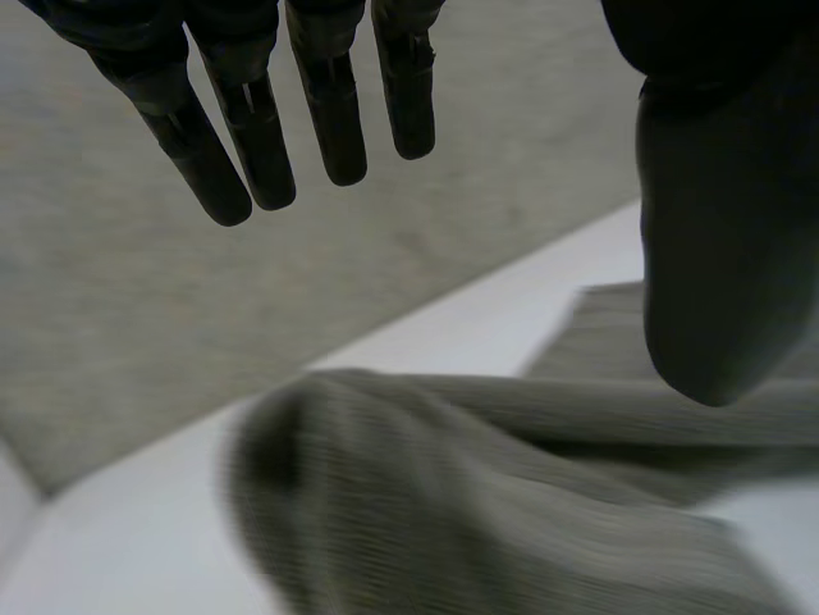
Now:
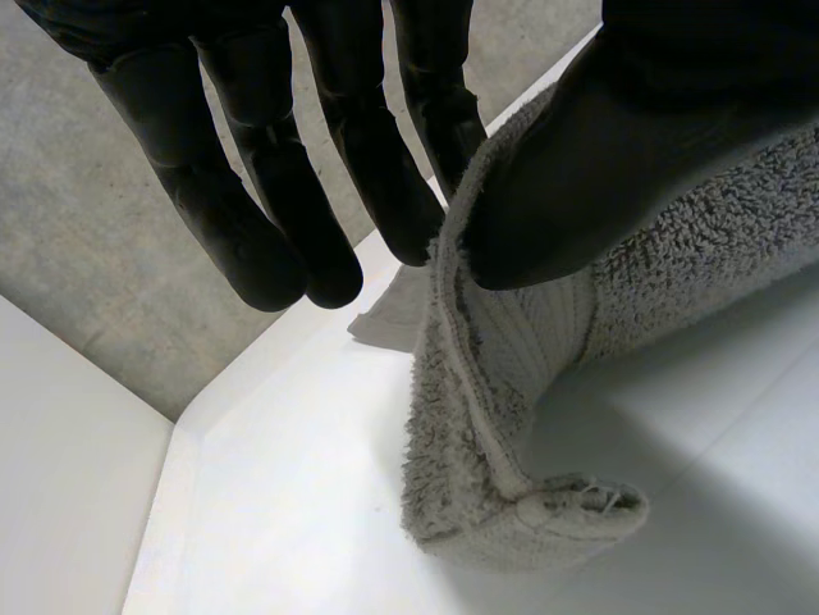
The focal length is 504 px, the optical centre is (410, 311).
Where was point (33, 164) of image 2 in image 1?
[9, 241]
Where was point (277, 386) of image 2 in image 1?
[157, 507]
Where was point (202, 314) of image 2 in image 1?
[114, 406]
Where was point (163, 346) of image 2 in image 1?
[64, 427]
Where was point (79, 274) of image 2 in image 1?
[10, 343]
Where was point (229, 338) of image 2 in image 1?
[132, 434]
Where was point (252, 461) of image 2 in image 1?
[107, 585]
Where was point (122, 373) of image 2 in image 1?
[12, 443]
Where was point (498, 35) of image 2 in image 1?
[445, 243]
